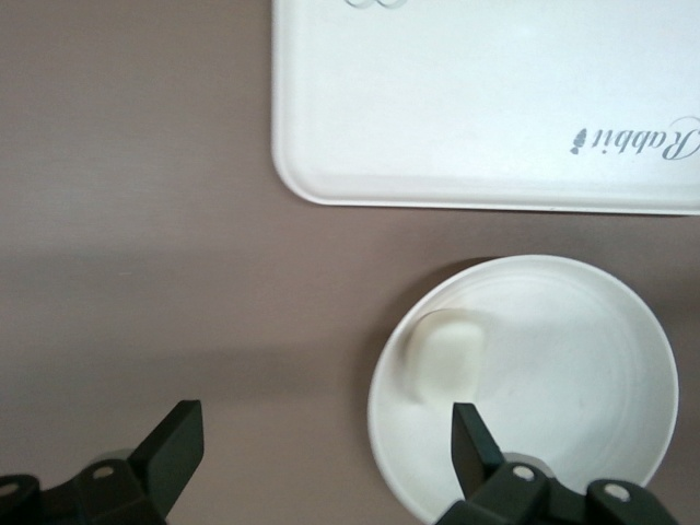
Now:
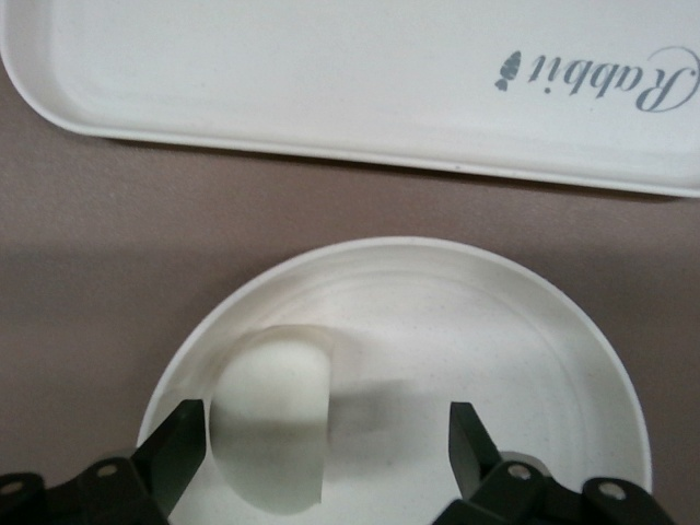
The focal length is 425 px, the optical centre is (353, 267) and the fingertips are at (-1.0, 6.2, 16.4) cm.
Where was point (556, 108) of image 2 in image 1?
[610, 163]
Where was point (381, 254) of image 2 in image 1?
[507, 265]
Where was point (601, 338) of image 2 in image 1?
[644, 307]
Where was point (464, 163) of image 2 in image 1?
[554, 205]
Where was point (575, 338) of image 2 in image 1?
[628, 307]
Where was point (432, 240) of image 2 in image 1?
[540, 255]
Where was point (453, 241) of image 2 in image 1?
[552, 255]
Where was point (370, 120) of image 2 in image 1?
[493, 181]
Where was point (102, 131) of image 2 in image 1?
[332, 202]
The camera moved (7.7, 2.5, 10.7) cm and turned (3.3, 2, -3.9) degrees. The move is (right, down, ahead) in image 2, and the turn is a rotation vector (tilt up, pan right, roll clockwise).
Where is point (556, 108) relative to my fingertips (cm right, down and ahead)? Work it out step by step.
Same point in image 1: (610, 163)
Lens distortion: small
Corrected for the turn = (610, 163) rotated by (-3.3, -2, 3.9) degrees = (593, 207)
Parallax in y = 207 - 108 = 99 px
Pixels from centre = 207 - 267 = -60 px
Depth = (focal length * move down - pixels from centre * move ahead) / parallax = (425 * 2.5 - (-60) * 10.7) / 99 = (1062.5 - (-642)) / 99 = 1704.5 / 99 = 17.2 cm
Right of the camera = (x - centre x) * depth / focal length = (556 - 353) * 17.2 / 425 = 8.2 cm
Down from the camera = (y - centre y) * depth / focal length = (108 - 267) * 17.2 / 425 = -6.4 cm
From the fingertips = (right, down, depth) - fingertips = (8.2, -6.4, 17.2) - (-1.0, 6.2, 16.4) = (9.2, -12.6, 0.8) cm
Between the fingers? no
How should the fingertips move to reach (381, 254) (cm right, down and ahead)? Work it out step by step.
Same point in image 1: (507, 265)
Lens distortion: small
Corrected for the turn = (507, 265) rotated by (-3.3, -2, 3.9) degrees = (490, 299)
Parallax in x = 490 - 381 = 109 px
Pixels from centre = 490 - 353 = 137 px
Depth = (focal length * move right - pixels from centre * move ahead) / parallax = (425 * 7.7 - 137 * 10.7) / 109 = (3272.5 - 1465.9) / 109 = 1806.6 / 109 = 16.6 cm
Right of the camera = (x - centre x) * depth / focal length = (381 - 353) * 16.6 / 425 = 1.1 cm
Down from the camera = (y - centre y) * depth / focal length = (254 - 267) * 16.6 / 425 = -0.5 cm
From the fingertips = (right, down, depth) - fingertips = (1.1, -0.5, 16.6) - (-1.0, 6.2, 16.4) = (2.1, -6.7, 0.2) cm
Between the fingers? no
